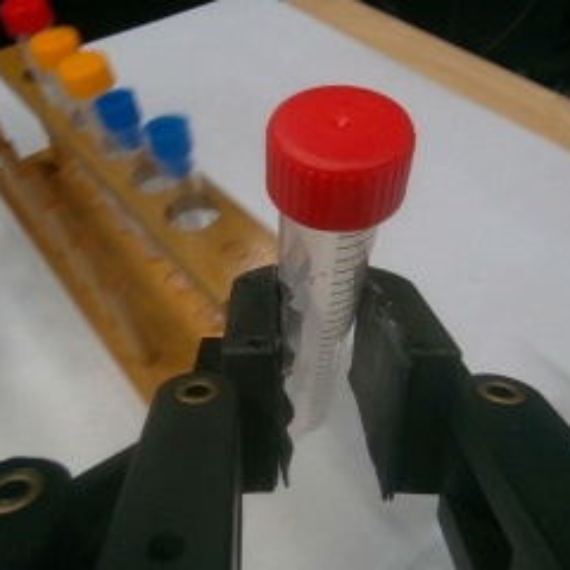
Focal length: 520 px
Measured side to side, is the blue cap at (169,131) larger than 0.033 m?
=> Nope.
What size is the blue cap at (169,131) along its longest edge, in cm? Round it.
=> About 2 cm.
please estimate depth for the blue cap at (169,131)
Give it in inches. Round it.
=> About 7 in.
